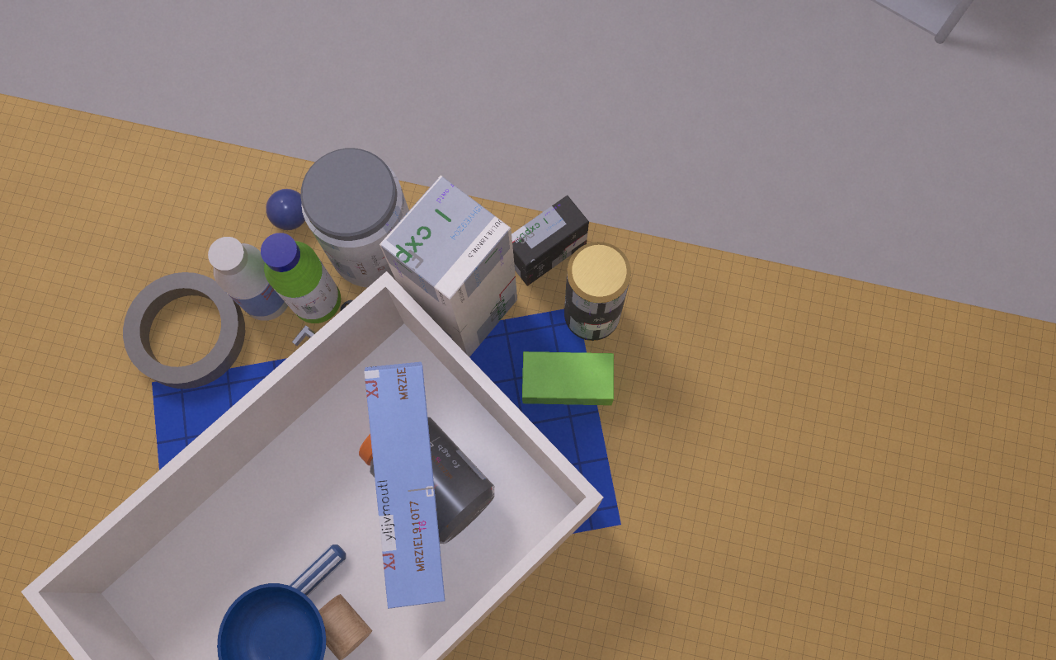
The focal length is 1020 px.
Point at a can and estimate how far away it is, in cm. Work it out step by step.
Location: (596, 289)
Opposite edges: (566, 283), (625, 298)
Span in the image = sqrt((625 - 566)^2 + (298 - 283)^2) = 61 px
Real span: about 5.0 cm
Depth = focal length * real span / span in the image = 1020 * 5.0 / 61 = 83.6 cm
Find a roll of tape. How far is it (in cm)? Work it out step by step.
Location: (155, 303)
Opposite edges: (142, 289), (223, 373)
Span in the image = sqrt((223 - 142)^2 + (373 - 289)^2) = 117 px
Real span: about 11.3 cm
Depth = focal length * real span / span in the image = 1020 * 11.3 / 117 = 98.5 cm
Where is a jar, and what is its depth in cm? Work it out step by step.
Location: (353, 211)
Opposite edges: (312, 232), (405, 202)
Span in the image = sqrt((405 - 312)^2 + (232 - 202)^2) = 98 px
Real span: about 8.2 cm
Depth = focal length * real span / span in the image = 1020 * 8.2 / 98 = 85.3 cm
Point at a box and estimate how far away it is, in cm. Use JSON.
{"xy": [549, 239], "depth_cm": 92.3}
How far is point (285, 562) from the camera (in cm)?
91.0
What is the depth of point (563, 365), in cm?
92.4
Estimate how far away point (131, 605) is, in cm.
90.2
